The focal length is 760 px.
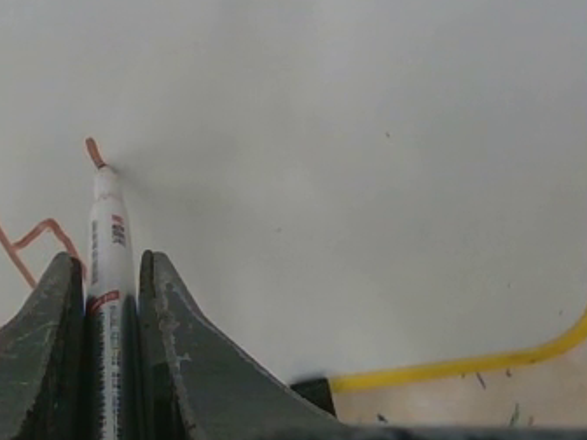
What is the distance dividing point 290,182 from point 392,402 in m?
0.109

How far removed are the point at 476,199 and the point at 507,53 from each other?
44mm

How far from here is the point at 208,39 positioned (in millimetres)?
197

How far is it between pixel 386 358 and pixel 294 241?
2.18 inches

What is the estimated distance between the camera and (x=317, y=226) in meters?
0.231

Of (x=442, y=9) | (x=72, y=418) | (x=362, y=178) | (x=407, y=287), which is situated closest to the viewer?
(x=72, y=418)

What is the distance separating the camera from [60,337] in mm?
98

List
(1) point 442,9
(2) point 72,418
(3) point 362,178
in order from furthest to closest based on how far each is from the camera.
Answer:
(3) point 362,178 > (1) point 442,9 > (2) point 72,418

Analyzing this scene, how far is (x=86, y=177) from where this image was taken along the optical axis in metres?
0.215

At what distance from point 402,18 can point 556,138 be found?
5.7cm

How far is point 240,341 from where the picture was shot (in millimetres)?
252

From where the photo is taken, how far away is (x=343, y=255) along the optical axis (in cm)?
23.8

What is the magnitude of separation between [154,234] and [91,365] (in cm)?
12.4

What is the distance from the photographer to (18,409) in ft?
0.242

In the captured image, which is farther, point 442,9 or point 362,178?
point 362,178

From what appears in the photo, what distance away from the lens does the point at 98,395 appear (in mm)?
98

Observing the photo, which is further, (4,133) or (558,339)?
(558,339)

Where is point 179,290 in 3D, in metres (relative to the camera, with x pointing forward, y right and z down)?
(0.124, -0.019, 0.012)

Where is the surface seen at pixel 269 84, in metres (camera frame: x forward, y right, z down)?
(0.206, -0.007, -0.037)

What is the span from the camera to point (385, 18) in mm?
200

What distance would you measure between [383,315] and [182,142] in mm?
87

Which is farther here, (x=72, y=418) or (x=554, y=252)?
(x=554, y=252)

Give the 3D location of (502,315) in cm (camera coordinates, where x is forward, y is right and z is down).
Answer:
(25.5, 6.3, 2.9)
